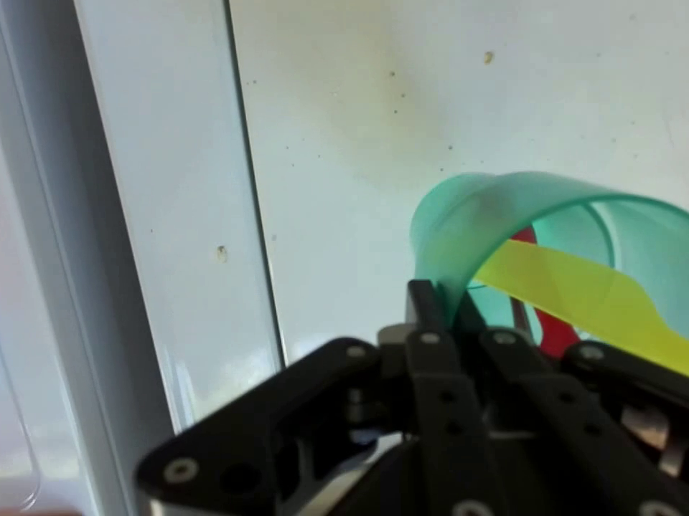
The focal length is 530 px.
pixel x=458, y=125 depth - 32.2 centimeters
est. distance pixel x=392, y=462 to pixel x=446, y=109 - 26.6 centimeters
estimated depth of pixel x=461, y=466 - 7.7 centimeters
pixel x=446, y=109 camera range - 31.9 centimeters
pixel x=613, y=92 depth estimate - 31.7 centimeters
